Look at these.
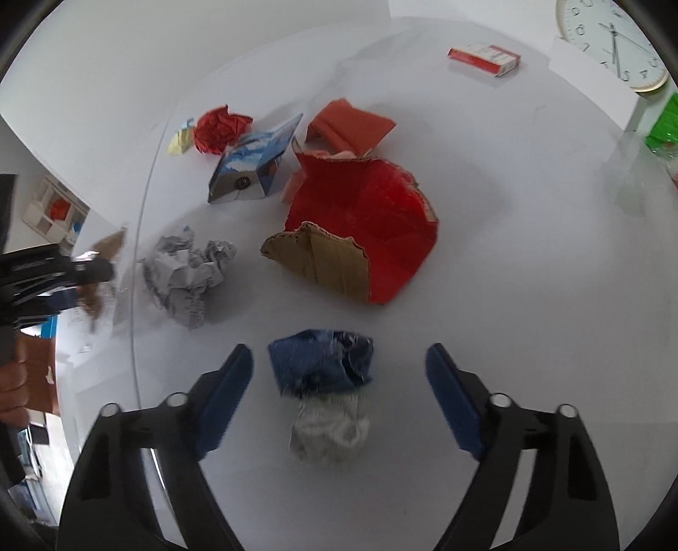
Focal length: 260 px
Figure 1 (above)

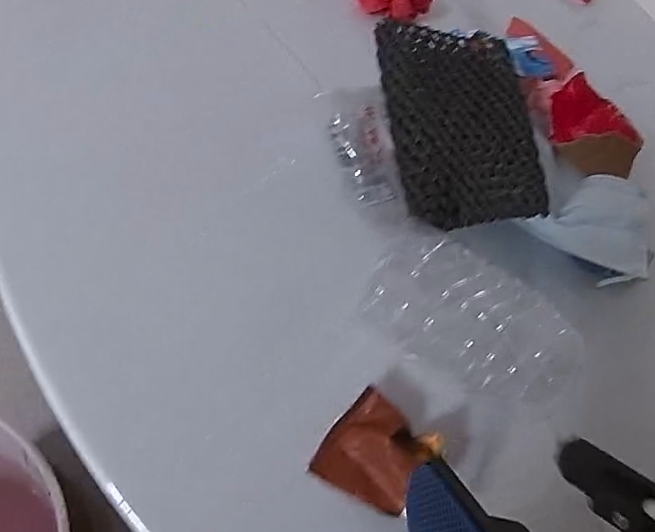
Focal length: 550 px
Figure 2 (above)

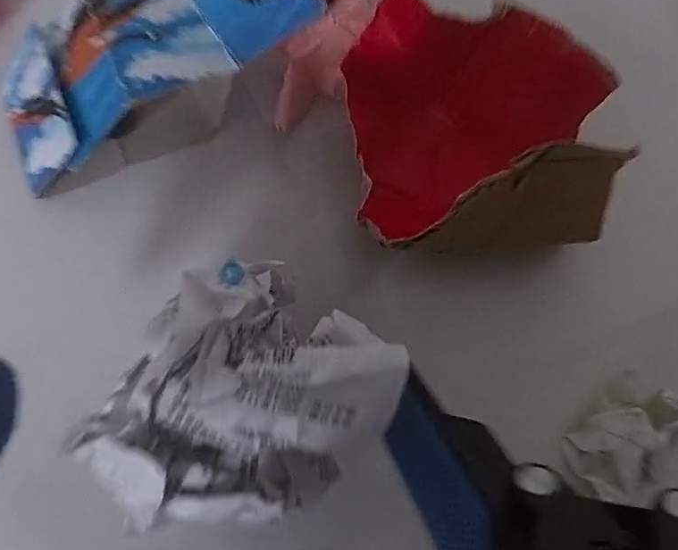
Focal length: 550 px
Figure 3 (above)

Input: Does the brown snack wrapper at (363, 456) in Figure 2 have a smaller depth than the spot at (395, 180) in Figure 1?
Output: no
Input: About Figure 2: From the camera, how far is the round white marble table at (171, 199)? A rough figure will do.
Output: about 30 cm
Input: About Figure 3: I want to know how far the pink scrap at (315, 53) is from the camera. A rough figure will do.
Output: about 16 cm
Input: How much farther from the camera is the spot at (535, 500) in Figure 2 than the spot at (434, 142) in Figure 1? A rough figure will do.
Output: 10 cm
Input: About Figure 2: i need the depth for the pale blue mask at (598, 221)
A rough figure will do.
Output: about 34 cm
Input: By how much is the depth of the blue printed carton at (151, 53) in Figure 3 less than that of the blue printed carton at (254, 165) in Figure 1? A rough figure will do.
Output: 3 cm
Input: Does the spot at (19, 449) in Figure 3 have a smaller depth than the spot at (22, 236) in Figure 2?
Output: yes
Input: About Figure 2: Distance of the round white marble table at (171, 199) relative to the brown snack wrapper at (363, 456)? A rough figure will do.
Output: about 17 cm
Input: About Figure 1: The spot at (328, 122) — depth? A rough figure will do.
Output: about 18 cm
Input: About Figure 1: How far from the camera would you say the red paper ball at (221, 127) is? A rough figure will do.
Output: about 21 cm
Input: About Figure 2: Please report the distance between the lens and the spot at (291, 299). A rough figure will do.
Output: about 29 cm
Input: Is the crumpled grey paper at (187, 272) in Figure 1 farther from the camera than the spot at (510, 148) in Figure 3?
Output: no
